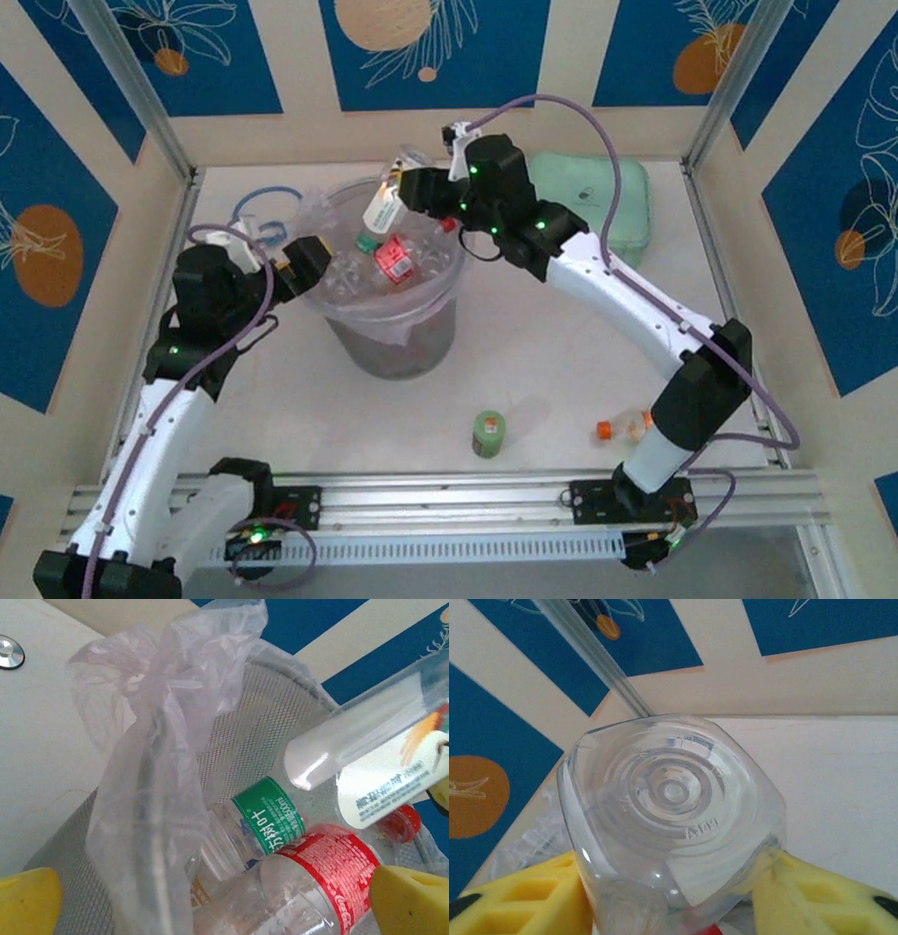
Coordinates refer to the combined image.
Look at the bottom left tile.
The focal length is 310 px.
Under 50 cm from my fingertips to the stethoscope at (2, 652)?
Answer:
Yes
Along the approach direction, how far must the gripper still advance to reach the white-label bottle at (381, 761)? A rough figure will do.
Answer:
Around 8 cm
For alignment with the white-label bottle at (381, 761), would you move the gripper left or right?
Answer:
Right
